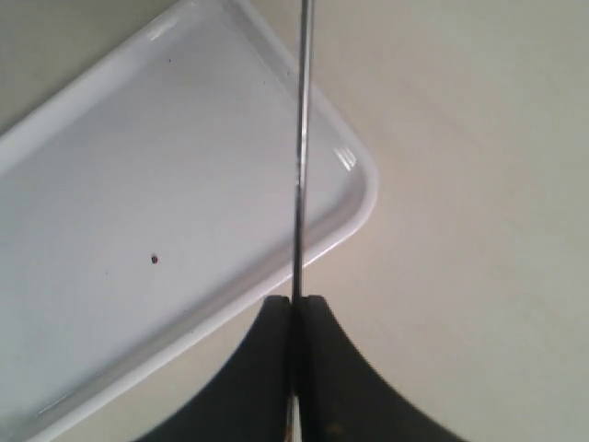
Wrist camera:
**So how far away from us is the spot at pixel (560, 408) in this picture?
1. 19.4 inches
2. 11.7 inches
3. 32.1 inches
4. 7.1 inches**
4

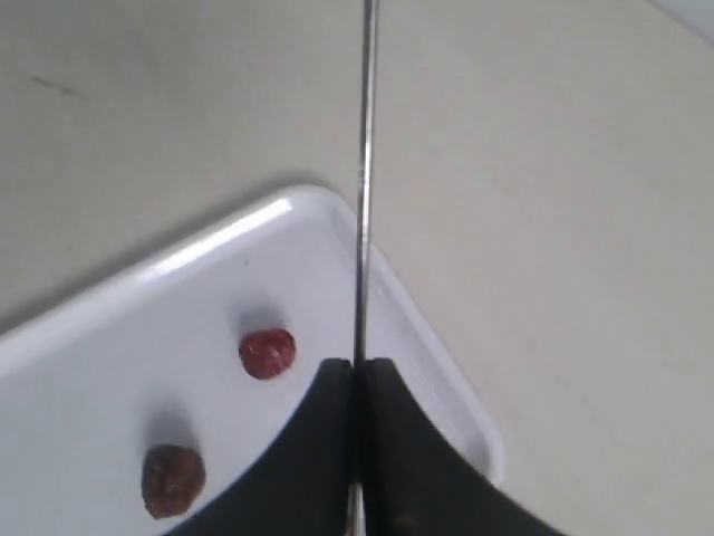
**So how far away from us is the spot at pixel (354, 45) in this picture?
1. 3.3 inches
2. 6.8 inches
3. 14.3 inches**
3

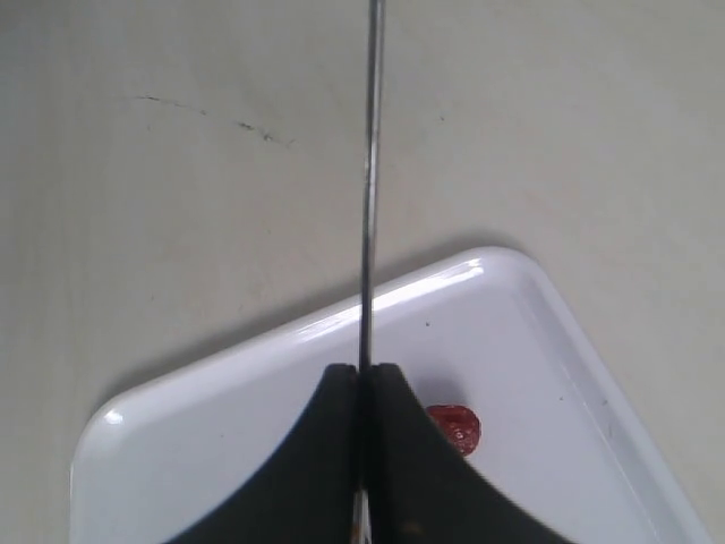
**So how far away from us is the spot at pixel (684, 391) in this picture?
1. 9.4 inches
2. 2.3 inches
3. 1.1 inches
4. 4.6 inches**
1

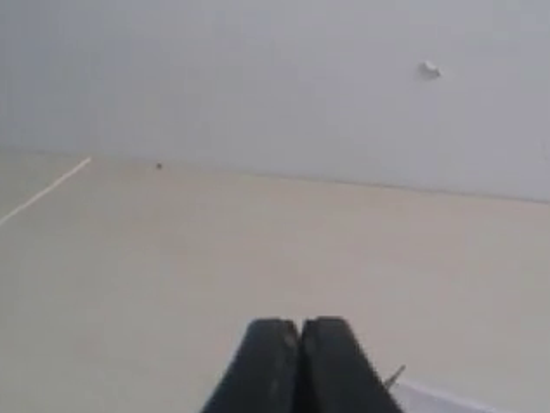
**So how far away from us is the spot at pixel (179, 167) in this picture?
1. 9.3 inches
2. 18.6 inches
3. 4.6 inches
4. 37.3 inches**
4

